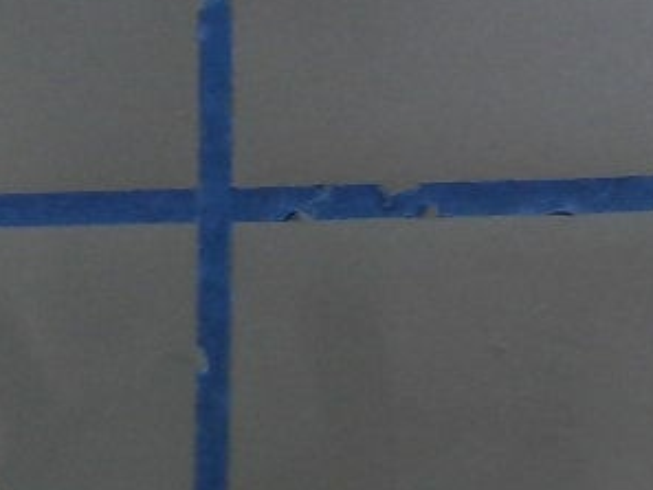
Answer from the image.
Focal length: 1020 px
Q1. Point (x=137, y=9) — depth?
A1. Roughly 31.4cm from the viewpoint.

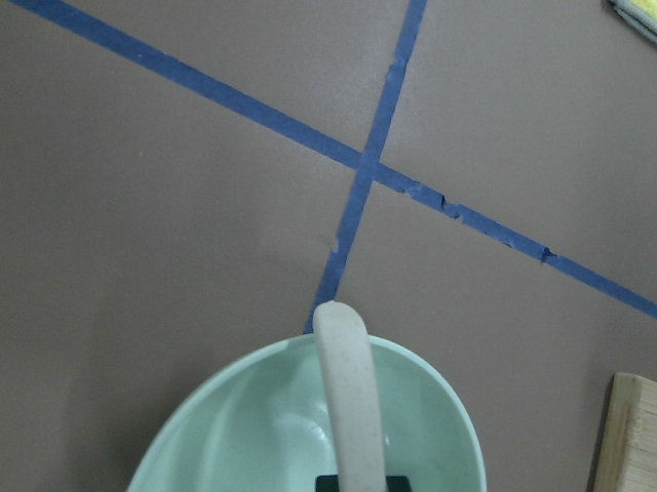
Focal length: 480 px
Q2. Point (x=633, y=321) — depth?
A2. Roughly 31.1cm from the viewpoint.

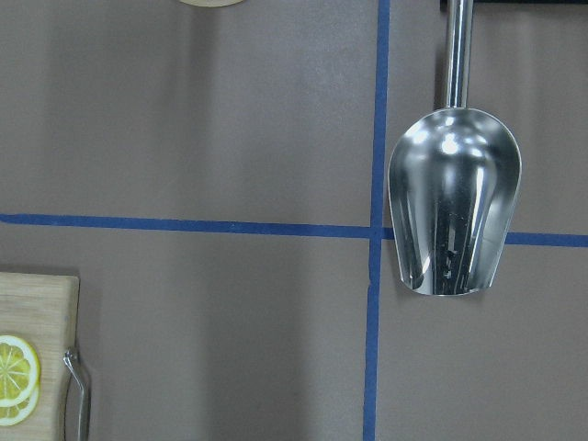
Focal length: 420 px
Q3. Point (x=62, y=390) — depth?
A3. Roughly 36.3cm from the viewpoint.

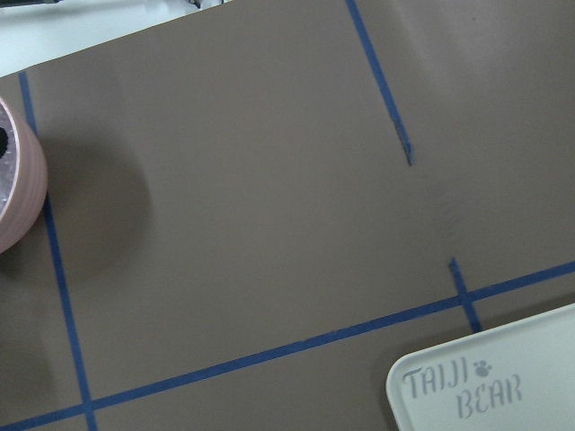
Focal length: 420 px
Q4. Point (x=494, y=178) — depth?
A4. Roughly 42.8cm from the viewpoint.

